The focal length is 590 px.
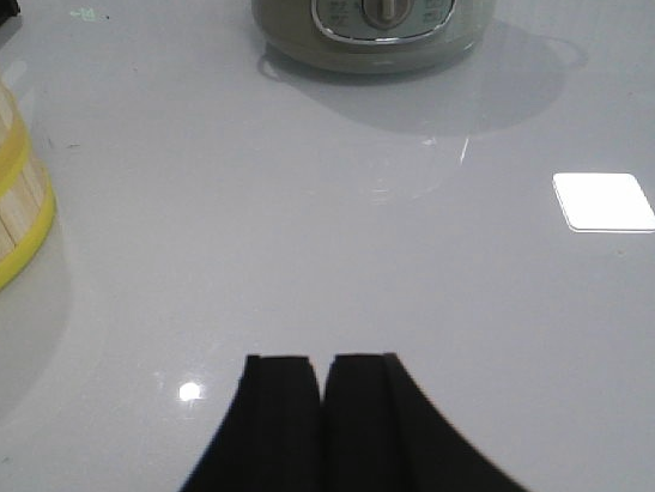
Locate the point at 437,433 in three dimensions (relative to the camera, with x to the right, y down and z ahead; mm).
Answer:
(15, 26, 81)

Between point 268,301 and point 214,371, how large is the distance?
58 millimetres

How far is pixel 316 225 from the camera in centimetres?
41.9

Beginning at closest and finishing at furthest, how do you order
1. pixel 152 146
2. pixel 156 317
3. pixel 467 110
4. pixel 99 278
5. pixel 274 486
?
pixel 274 486, pixel 156 317, pixel 99 278, pixel 152 146, pixel 467 110

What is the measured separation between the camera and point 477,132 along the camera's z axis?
1.653 ft

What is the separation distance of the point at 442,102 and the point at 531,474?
0.348 metres

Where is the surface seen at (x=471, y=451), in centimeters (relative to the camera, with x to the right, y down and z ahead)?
(1.8, 2.6, 7.7)

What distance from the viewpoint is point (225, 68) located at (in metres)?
0.597

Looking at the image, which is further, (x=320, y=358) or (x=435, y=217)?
(x=435, y=217)

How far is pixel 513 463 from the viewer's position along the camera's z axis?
0.971 ft

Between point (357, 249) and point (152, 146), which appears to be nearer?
point (357, 249)

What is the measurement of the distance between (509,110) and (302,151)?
7.54 inches

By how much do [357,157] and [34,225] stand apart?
245 mm

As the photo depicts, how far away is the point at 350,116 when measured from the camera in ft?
1.727

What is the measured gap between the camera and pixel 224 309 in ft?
1.203

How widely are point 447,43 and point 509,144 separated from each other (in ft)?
0.385

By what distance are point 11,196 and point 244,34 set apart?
360mm

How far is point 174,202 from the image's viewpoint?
0.443m

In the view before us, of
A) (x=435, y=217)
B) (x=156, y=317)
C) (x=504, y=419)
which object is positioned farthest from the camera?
(x=435, y=217)

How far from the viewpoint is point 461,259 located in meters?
0.394

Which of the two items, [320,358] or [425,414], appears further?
[320,358]

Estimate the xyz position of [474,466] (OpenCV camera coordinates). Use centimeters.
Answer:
(1.8, 2.7, 7.4)

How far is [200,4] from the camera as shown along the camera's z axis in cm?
71.6
